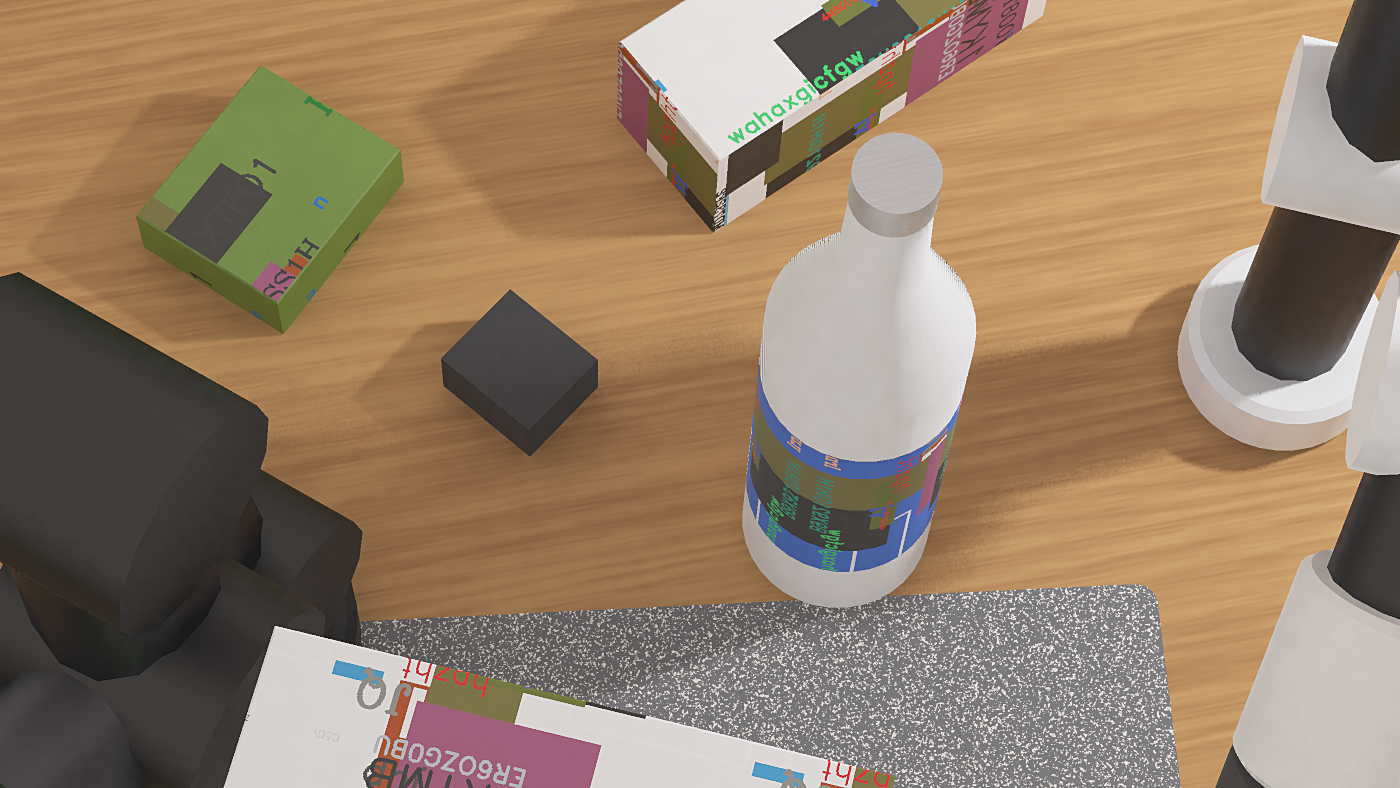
Query: Could a parallel gripper set to 0.2m close around the box located at <271, 199>?
Result: yes
Query: The block located at <520, 372>: how wide in metres?
Result: 0.05
Query: What is the direct line distance between the block located at <520, 372> and the box located at <271, 199> in metres?
Result: 0.13
Query: Please report the distance between the lens and the bottle. Measure in metres.
Result: 1.18
Query: I'd like the distance from the camera to the box located at <271, 199>. Measure in metres.
Result: 1.39
